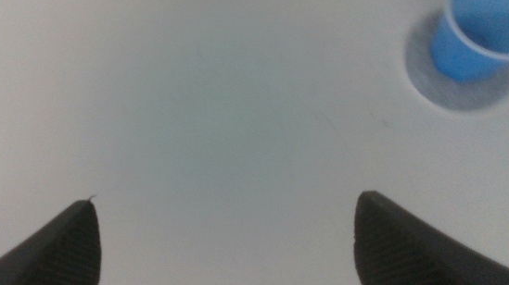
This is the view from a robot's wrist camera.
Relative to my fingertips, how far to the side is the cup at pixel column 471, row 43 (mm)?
164 millimeters to the right
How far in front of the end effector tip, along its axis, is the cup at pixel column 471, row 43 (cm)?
17.3 centimeters
